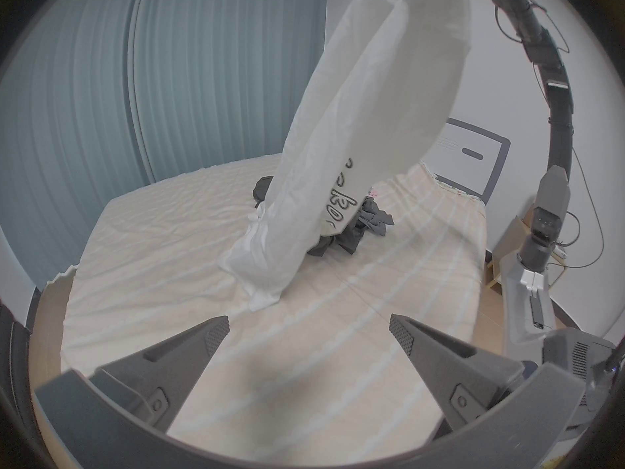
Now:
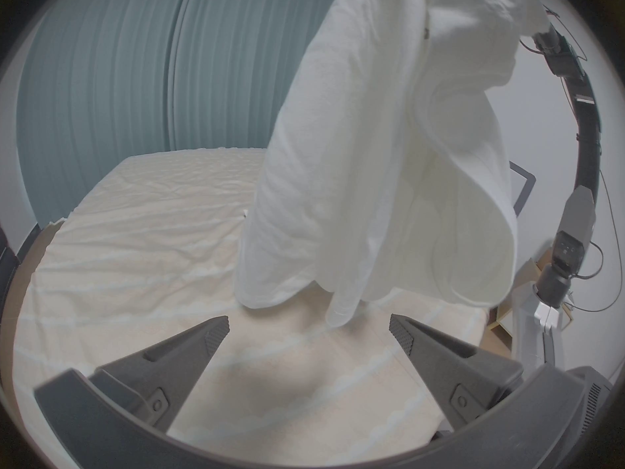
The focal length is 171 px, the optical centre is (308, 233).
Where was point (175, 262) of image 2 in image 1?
[206, 308]
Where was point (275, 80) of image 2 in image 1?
[238, 88]
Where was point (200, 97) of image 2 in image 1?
[167, 122]
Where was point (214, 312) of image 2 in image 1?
[260, 343]
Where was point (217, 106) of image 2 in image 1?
[185, 127]
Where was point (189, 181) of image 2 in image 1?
[183, 217]
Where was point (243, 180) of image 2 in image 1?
[235, 204]
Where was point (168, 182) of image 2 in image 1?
[163, 223]
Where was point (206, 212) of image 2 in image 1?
[214, 249]
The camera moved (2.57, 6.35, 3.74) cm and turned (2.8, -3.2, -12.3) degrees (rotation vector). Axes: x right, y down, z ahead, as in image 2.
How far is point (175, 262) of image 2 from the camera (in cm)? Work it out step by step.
In image 1: (206, 308)
Lens distortion: too large to triangulate
Depth by eye ~ 25.2 cm
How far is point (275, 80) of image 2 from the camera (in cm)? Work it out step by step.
In image 1: (238, 88)
Lens distortion: too large to triangulate
Depth by eye ~ 109.7 cm
